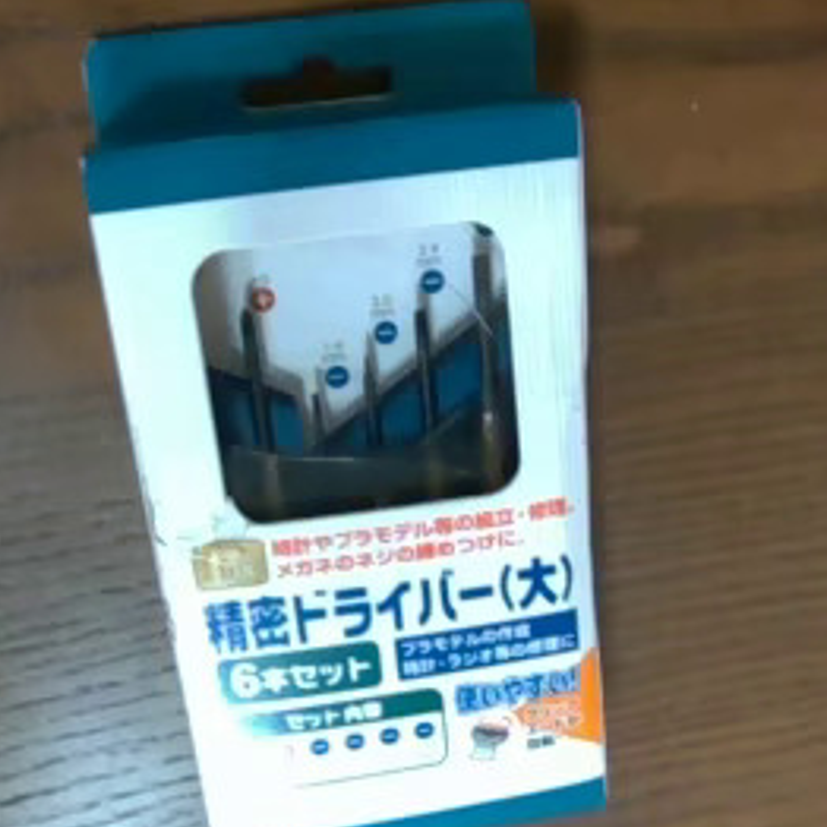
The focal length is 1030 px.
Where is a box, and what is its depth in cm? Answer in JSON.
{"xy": [329, 168], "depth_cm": 15.5}
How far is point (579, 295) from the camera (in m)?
0.166
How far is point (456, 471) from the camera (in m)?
0.176
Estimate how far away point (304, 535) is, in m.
0.171
